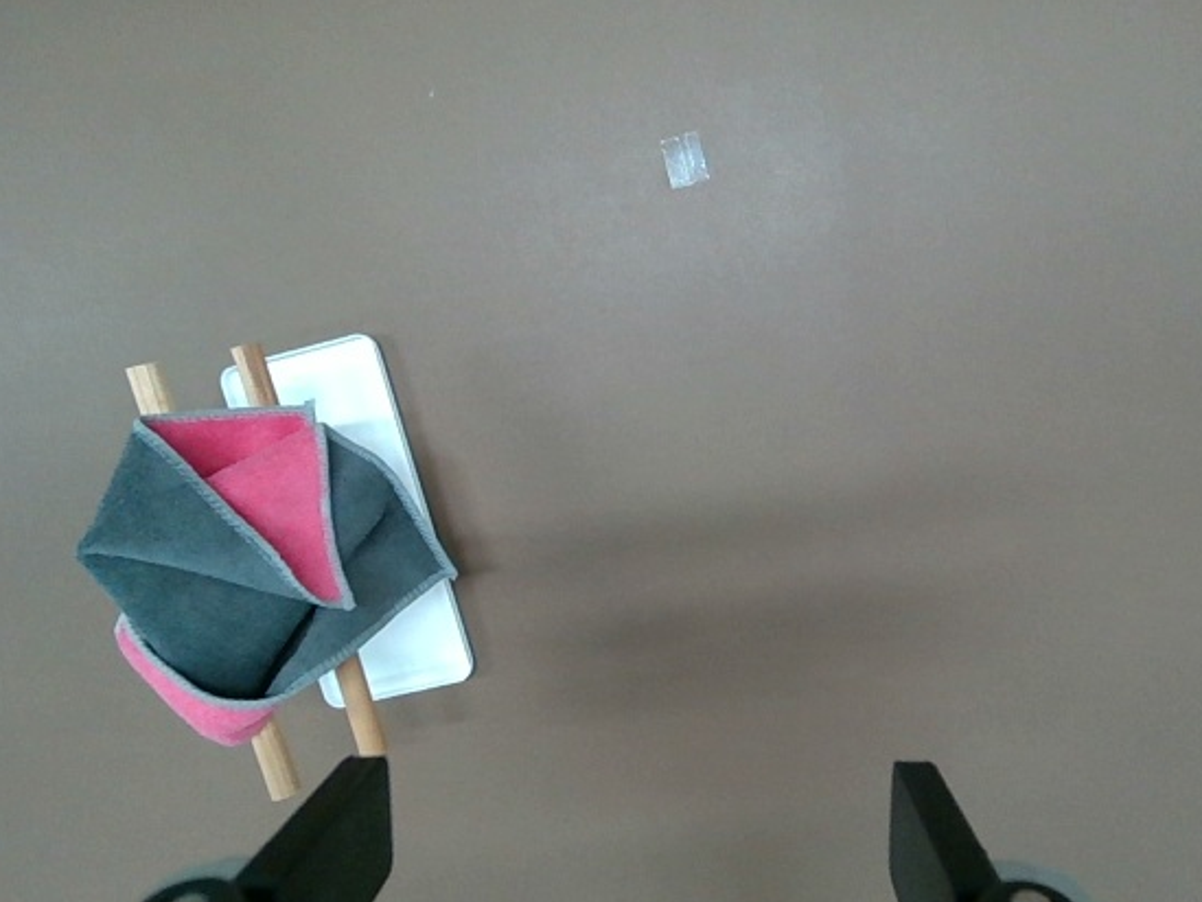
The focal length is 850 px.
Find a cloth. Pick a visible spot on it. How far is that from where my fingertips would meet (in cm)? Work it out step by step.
Where the fingertips would meet: at (645, 776), depth ≈ 16.4 cm
Cloth: at (257, 544), depth ≈ 40.5 cm
Ahead = object depth − fingertip depth = 40.5 − 16.4 = 24.1 cm
Right of the fingertips ≈ -20.2 cm
Down from the fingertips ≈ -2.0 cm
Distance = √(ahead² + right² + down²) = √(24.1² + (-20.2)² + (-2.0)²) = 31.5 cm
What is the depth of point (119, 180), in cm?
54.2
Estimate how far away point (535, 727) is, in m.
0.59
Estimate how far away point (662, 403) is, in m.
0.55
